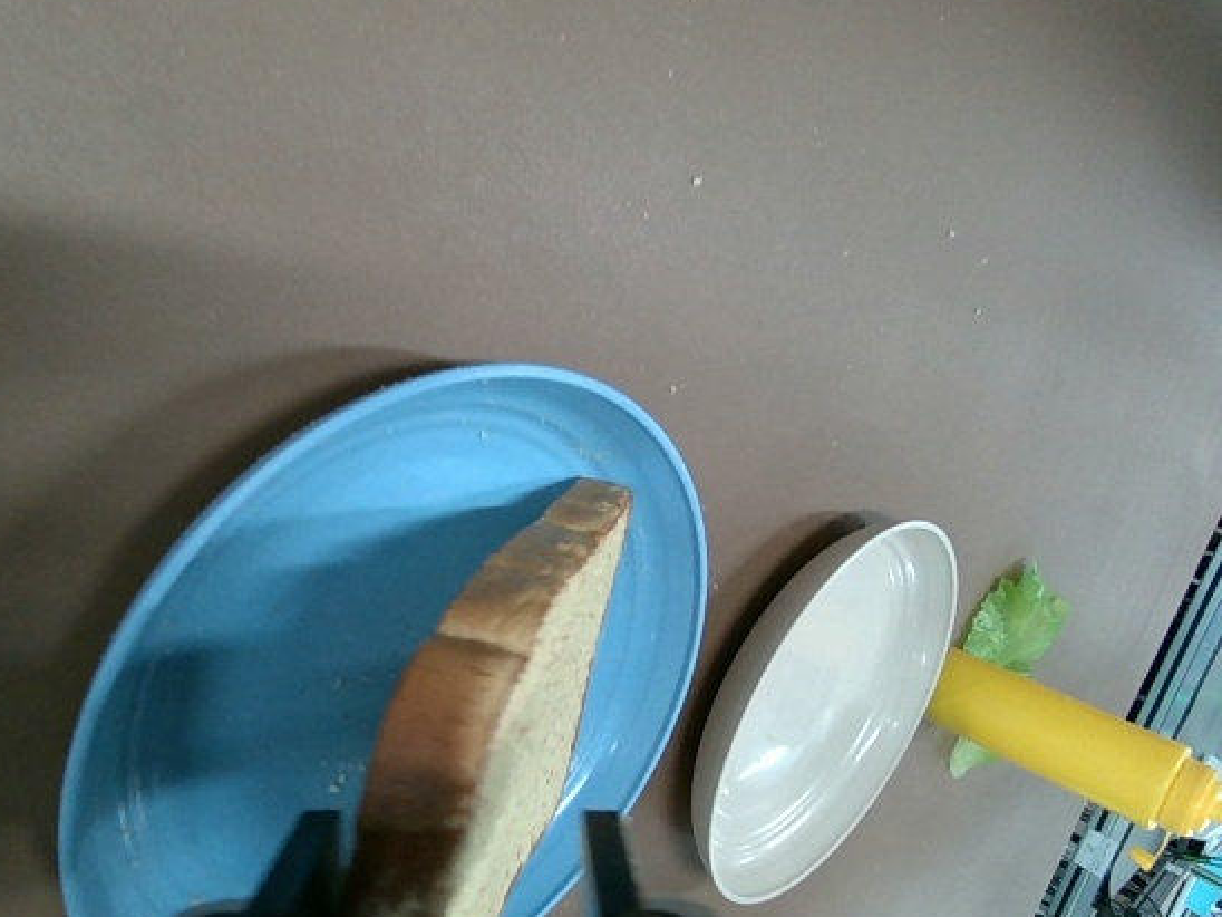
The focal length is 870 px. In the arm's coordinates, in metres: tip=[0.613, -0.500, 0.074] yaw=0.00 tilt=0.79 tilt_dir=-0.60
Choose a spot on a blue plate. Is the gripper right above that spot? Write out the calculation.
Blue plate: at (262, 587)
Spot straight below the gripper: (284, 675)
Gap right in the picture ≈ -0.001 m
Gap up in the picture ≈ 0.027 m
Picture right, in the arm's axes = (cos(yaw), sin(yaw)) = (cos(0.00), sin(0.00)) = (1.000, 0.000)
Picture up, in the arm's axes = (-sin(yaw), cos(yaw)) = (0.000, 1.000)
Move = gap right × picture right + gap up × picture up = -0.001 × (1.000, 0.000) + 0.027 × (0.000, 1.000) = (-0.001, 0.027) m
Target = tip + move = (0.613, -0.500) + (-0.001, 0.027) = (0.612, -0.473) m
Distance to move = √((-0.001)² + 0.027²) = 0.027 m
Lined up (within 0.02 m)? 0.027 ≥ 0.02, so no
